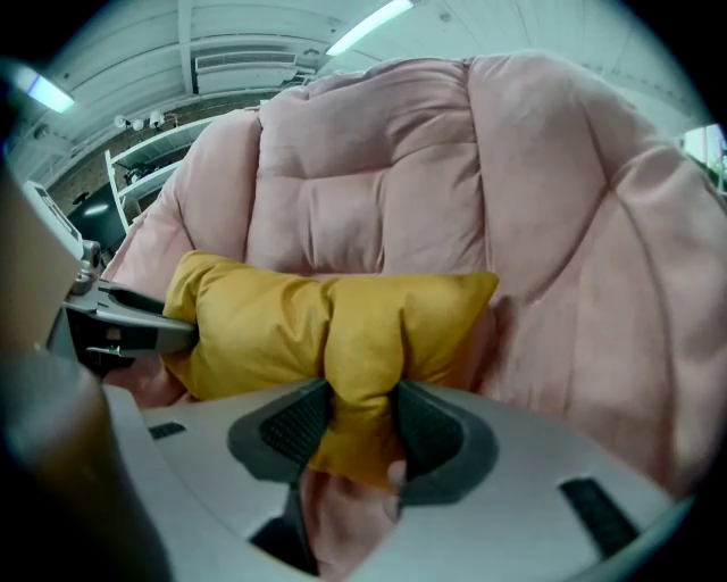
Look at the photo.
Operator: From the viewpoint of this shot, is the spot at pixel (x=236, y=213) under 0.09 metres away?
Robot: No.
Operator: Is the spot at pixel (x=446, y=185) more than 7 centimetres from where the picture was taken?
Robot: Yes.
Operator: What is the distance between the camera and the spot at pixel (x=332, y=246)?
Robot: 21.3 centimetres.
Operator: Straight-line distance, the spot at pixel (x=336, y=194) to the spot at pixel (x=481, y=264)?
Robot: 19.1 centimetres.
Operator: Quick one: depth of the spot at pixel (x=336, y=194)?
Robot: 20.8 centimetres.
